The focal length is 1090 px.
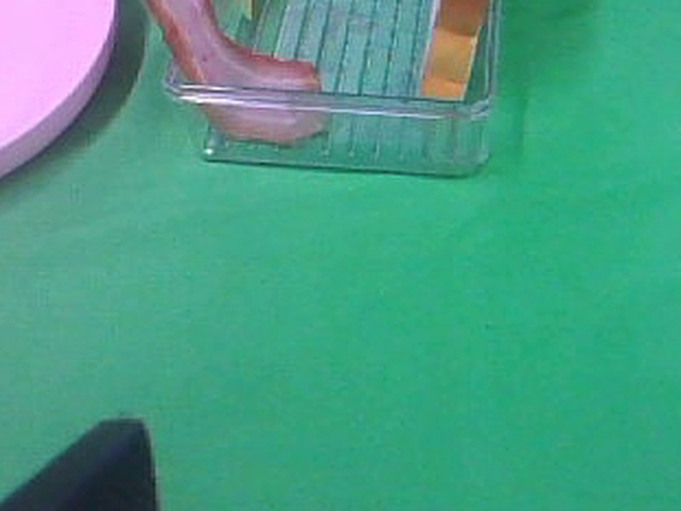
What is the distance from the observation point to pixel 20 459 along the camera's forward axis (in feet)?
1.296

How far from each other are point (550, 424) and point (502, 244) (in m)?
0.082

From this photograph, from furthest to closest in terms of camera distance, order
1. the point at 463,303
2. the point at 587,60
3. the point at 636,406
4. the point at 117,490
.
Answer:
the point at 587,60, the point at 463,303, the point at 636,406, the point at 117,490

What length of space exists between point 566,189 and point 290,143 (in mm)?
119

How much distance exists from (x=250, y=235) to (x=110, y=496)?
13.03 inches

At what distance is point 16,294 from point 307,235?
4.43 inches

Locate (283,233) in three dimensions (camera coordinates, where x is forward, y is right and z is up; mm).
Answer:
(448, -23, 9)

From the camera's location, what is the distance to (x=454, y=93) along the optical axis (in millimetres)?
470

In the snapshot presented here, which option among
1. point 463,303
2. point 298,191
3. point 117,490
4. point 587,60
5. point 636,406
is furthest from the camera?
point 587,60

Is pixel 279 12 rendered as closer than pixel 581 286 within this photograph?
No

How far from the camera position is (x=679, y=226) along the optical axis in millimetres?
437

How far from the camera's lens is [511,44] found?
50.6cm

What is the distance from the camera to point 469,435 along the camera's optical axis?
389mm

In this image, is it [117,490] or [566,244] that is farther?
[566,244]

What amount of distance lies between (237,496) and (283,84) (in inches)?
6.91

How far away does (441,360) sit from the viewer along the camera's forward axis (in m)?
0.408

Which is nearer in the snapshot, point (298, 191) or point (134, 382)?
point (134, 382)

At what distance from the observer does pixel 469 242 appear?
0.440 meters

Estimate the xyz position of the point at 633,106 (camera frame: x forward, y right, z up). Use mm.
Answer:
(479, 131, 67)

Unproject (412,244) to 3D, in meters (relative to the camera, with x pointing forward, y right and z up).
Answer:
(0.441, 0.029, 0.004)

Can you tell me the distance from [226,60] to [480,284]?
0.467 feet

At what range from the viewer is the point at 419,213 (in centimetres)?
44.9

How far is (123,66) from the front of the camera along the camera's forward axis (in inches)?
20.07
